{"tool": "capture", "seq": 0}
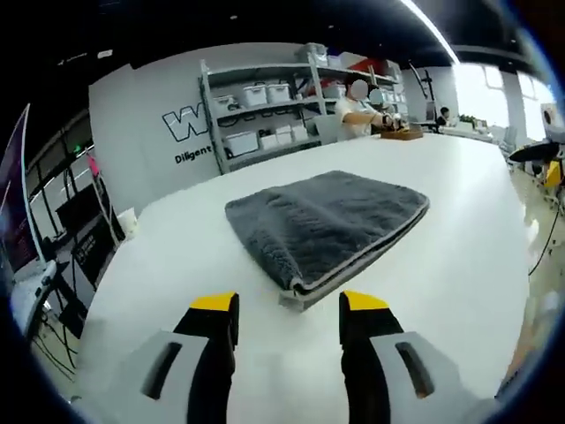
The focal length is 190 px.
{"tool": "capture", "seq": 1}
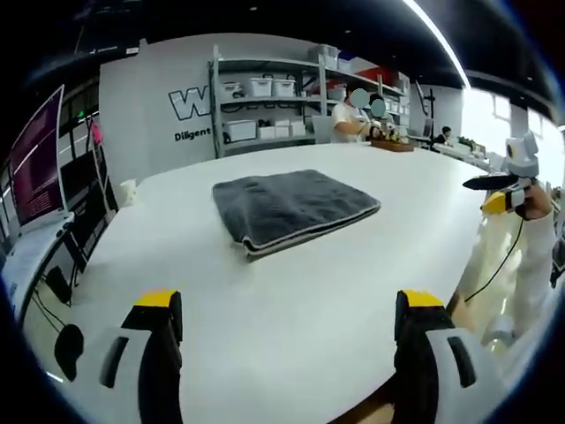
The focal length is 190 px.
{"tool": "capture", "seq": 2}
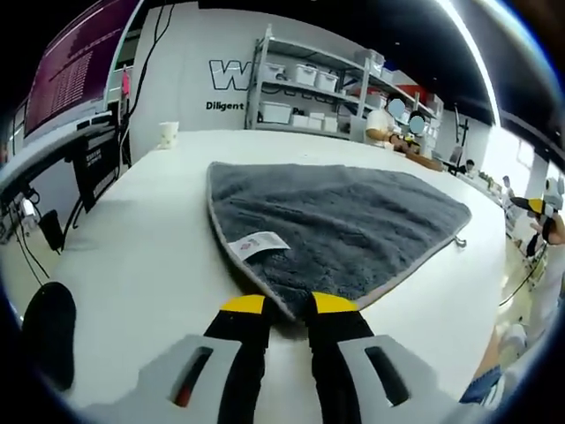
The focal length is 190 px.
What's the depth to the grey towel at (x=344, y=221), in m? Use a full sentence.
The distance between the lens and the grey towel at (x=344, y=221) is 0.22 m.

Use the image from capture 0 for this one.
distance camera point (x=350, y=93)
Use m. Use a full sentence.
Along the camera's viewing axis, point (x=350, y=93) is 1.37 m out.

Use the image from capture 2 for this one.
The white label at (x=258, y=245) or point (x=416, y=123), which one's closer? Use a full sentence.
Looking at point (x=416, y=123) and the white label at (x=258, y=245), what sits nearer the lens is the white label at (x=258, y=245).

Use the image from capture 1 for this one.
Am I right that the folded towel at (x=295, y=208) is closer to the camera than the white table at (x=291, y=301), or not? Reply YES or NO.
NO

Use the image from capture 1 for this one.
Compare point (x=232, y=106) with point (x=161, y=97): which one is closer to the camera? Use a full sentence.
From the camera's viewpoint, the closer of point (x=232, y=106) and point (x=161, y=97) is point (x=161, y=97).

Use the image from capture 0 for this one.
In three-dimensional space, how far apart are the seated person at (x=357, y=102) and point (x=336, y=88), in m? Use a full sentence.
Between the seated person at (x=357, y=102) and point (x=336, y=88), the distance is 1.38 m.

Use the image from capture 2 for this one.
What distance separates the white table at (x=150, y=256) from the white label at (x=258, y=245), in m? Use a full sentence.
Measured in 3D, the distance from the white table at (x=150, y=256) to the white label at (x=258, y=245) is 0.11 m.

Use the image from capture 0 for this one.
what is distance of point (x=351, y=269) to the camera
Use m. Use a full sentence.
Relative to the camera, point (x=351, y=269) sits at a depth of 0.21 m.

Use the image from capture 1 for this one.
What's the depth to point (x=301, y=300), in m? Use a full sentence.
The z-distance from the camera to point (x=301, y=300) is 0.21 m.

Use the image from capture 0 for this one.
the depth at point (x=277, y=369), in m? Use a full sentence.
Point (x=277, y=369) is at a depth of 0.12 m.

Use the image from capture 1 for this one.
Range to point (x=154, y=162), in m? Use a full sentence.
The distance from the camera to point (x=154, y=162) is 2.09 m.

